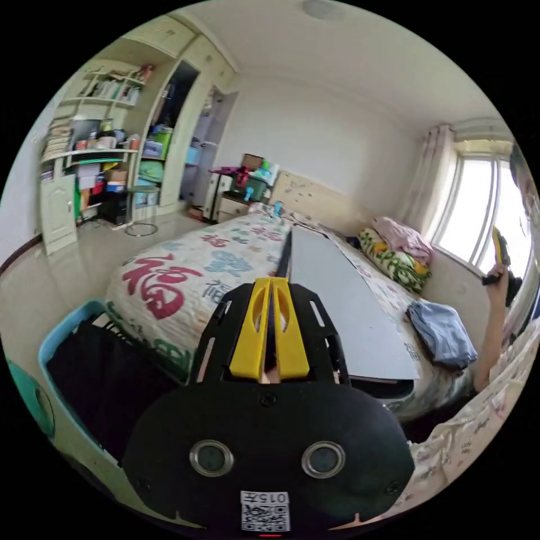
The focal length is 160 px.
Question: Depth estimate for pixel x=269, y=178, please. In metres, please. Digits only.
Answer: 2.64

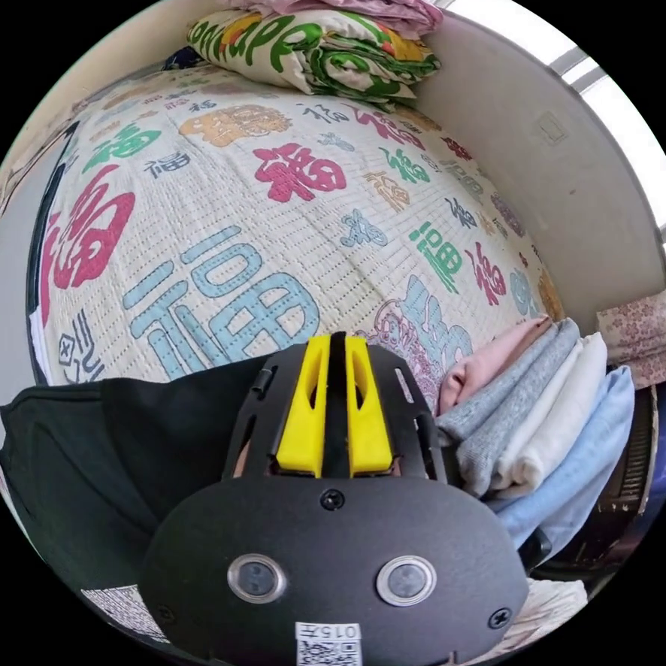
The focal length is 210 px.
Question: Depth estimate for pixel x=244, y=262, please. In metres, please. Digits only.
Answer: 0.26

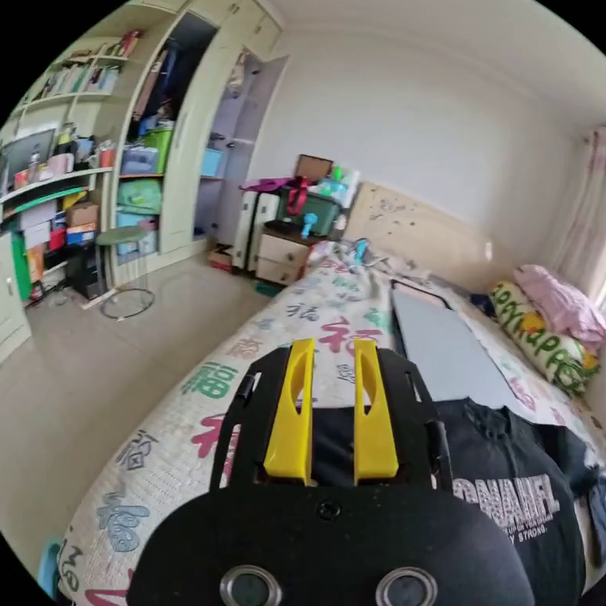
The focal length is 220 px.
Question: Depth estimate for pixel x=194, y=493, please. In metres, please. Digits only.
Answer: 0.26

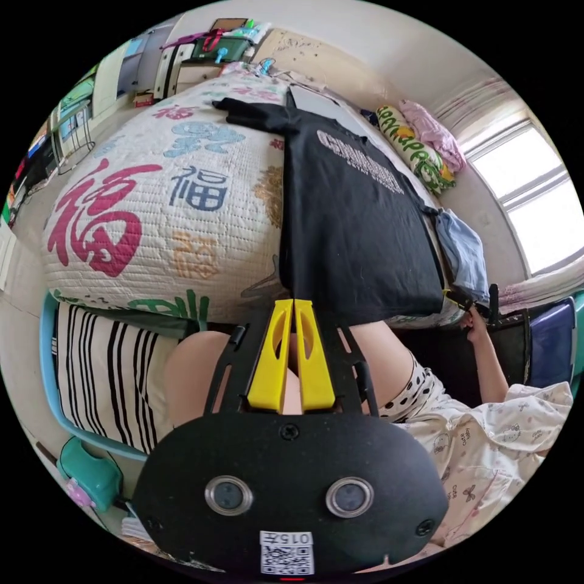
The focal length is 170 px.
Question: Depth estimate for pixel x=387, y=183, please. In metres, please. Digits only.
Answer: 0.56

